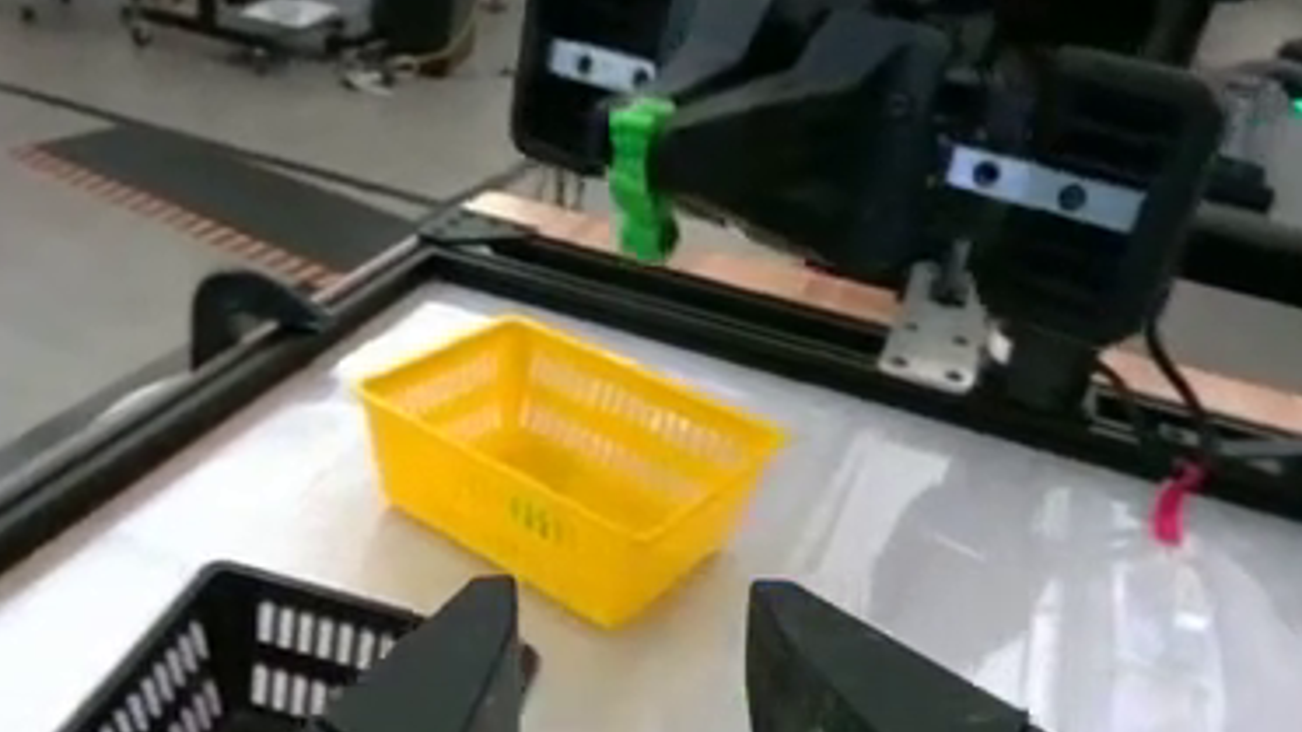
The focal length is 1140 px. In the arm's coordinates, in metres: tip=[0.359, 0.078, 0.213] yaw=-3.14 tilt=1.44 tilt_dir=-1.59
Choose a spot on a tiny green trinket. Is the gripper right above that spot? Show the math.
Tiny green trinket: at (638, 169)
Where the gripper would land: below the image
Offset right in the image ≈ 0.010 m
Offset up in the image ≈ 0.143 m
Image right, in the arm's axes = (cos(yaw), sin(yaw)) = (cos(-3.14), sin(-3.14)) = (-1.000, -0.002)
Image up, in the arm's axes = (-sin(yaw), cos(yaw)) = (0.002, -1.000)
Move = offset right × image right + offset up × image up = 0.010 × (-1.000, -0.002) + 0.143 × (0.002, -1.000) = (-0.010, -0.143) m
Goal = tip + move = (0.359, 0.078) + (-0.010, -0.143) = (0.349, -0.065) m
Distance to move = √((-0.010)² + (-0.143)²) = 0.143 m
Lined up (within 0.02 m)? 0.143 ≥ 0.02, so no
